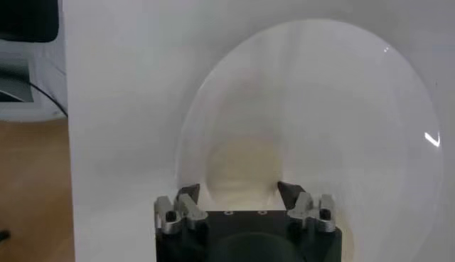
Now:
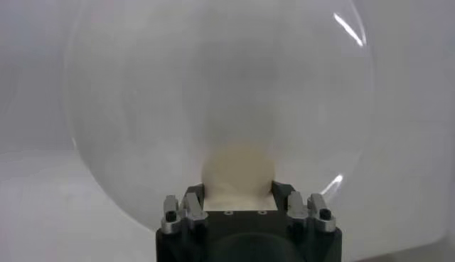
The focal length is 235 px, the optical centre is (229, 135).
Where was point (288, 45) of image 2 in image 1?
[361, 120]
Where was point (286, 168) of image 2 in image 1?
[358, 233]
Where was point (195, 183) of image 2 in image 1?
hidden
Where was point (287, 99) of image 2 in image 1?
[359, 168]
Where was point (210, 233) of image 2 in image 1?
on the gripper
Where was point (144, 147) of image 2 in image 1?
hidden
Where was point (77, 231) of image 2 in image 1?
out of view
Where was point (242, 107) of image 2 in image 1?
[320, 176]
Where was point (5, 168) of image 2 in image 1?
[112, 235]
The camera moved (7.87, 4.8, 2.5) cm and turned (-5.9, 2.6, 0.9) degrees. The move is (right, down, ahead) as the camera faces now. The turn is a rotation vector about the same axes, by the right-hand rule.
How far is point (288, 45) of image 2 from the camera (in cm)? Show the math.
Match in image 1: (361, 120)
Lens distortion: small
Without the rotation = (361, 120) rotated by (5.9, -2.6, -0.9) degrees = (348, 94)
Shift in x = 348 − 288 = 60 px
Pixels from centre = 348 − 229 = 119 px
Depth = (focal length × move right − pixels from centre × move ahead) ÷ shift = (235 × 7.87 − 119 × 2.5) ÷ 60 = (1849.45 − 297.5) ÷ 60 = 1551.95 ÷ 60 = 25.9 cm
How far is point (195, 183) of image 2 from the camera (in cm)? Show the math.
Match in image 1: hidden, so can't triangulate
Depth by eye ≈ 25.4 cm
